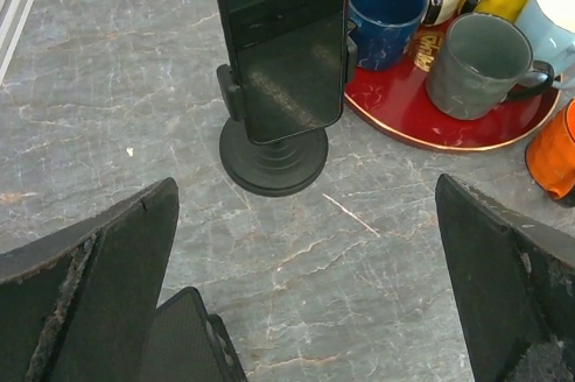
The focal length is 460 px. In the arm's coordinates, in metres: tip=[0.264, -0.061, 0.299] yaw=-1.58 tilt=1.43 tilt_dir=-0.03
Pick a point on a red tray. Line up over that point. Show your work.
Red tray: pixel (390, 98)
Going straight down, the gripper lands at: (276, 328)
Gap right in the image ~ 0.121 m
Gap up in the image ~ 0.244 m
Image right, in the arm's axes = (cos(yaw), sin(yaw)) = (cos(-1.58), sin(-1.58)) = (-0.009, -1.000)
Image up, in the arm's axes = (-sin(yaw), cos(yaw)) = (1.000, -0.009)
Move = gap right * image right + gap up * image up = 0.121 * (-0.009, -1.000) + 0.244 * (1.000, -0.009) = (0.243, -0.123) m
Goal = tip + move = (0.264, -0.061) + (0.243, -0.123) = (0.507, -0.184) m
Length of the move = sqrt(0.243**2 + (-0.123)**2) = 0.272 m
Lined up before moving (within 0.02 m)? 0.272 >= 0.02, so no
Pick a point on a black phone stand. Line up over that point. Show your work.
Black phone stand: pixel (278, 168)
Going straight down, the gripper lands at: (276, 328)
Gap right in the image ~ -0.003 m
Gap up in the image ~ 0.144 m
Image right, in the arm's axes = (cos(yaw), sin(yaw)) = (cos(-1.58), sin(-1.58)) = (-0.009, -1.000)
Image up, in the arm's axes = (-sin(yaw), cos(yaw)) = (1.000, -0.009)
Move = gap right * image right + gap up * image up = -0.003 * (-0.009, -1.000) + 0.144 * (1.000, -0.009) = (0.144, 0.002) m
Goal = tip + move = (0.264, -0.061) + (0.144, 0.002) = (0.408, -0.059) m
Length of the move = sqrt(0.144**2 + 0.002**2) = 0.144 m
Lined up before moving (within 0.02 m)? 0.144 >= 0.02, so no
